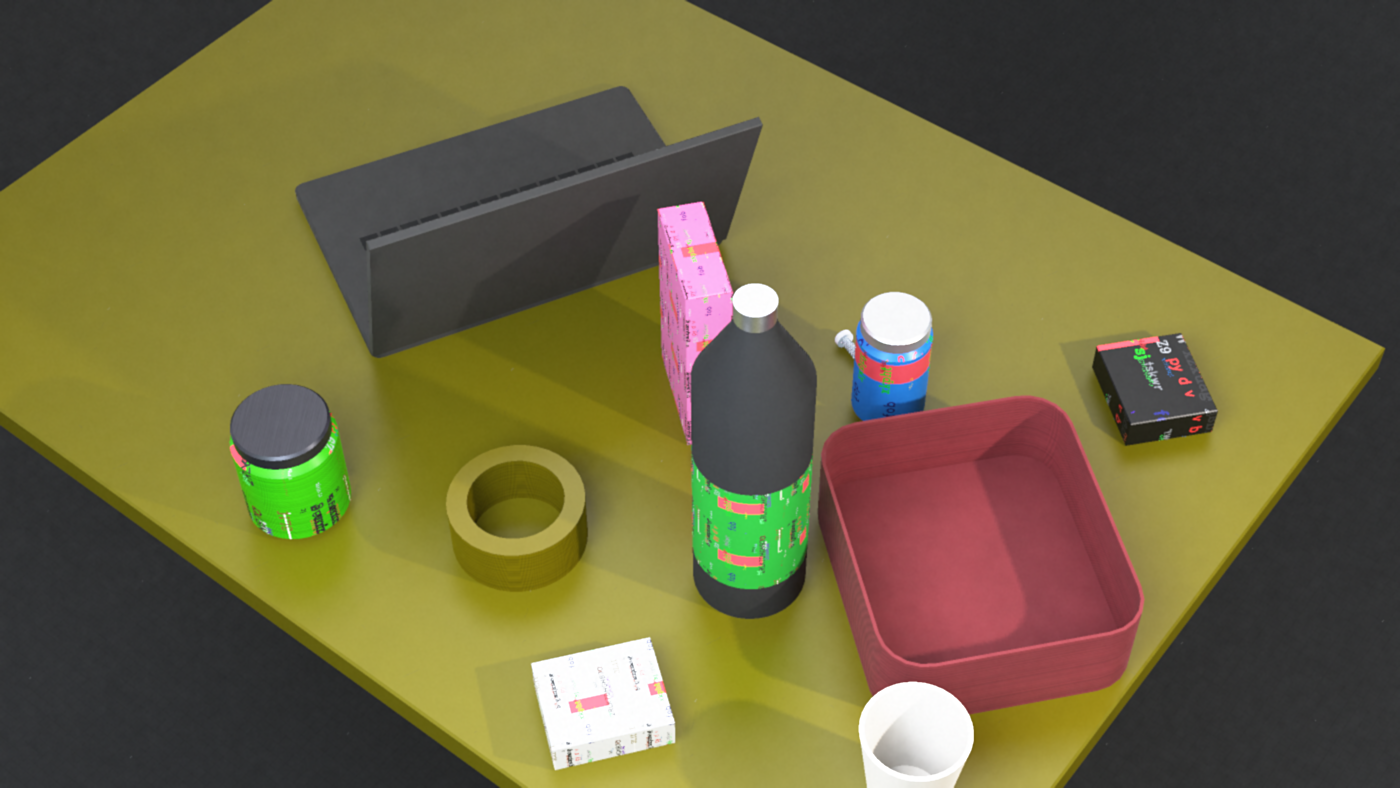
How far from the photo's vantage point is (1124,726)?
220.9 cm

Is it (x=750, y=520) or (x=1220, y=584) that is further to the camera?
(x=1220, y=584)

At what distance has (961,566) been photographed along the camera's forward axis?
160.5 cm

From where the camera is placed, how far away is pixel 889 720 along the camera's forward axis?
4.758 ft

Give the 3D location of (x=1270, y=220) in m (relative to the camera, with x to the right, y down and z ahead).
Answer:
(0.748, -0.228, 2.702)

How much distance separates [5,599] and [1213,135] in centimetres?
166.6

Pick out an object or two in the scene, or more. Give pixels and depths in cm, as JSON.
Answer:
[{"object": "box", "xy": [689, 296], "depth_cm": 155.6}, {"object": "bottle", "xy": [751, 461], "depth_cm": 143.0}]

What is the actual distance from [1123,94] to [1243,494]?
131.7 centimetres

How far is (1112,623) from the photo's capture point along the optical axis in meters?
1.570

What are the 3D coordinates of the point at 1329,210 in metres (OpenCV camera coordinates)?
(0.829, -0.242, 2.713)

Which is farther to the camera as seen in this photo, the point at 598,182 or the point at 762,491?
the point at 598,182

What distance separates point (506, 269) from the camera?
169.4 cm

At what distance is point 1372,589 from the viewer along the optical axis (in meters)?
2.322

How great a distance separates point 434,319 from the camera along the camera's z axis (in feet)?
5.660

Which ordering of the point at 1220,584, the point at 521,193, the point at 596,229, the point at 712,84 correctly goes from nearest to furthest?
the point at 521,193 < the point at 596,229 < the point at 712,84 < the point at 1220,584

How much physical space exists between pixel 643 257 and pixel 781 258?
126mm

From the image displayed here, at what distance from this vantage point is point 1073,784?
216.4 cm

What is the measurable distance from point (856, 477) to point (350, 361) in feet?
1.454
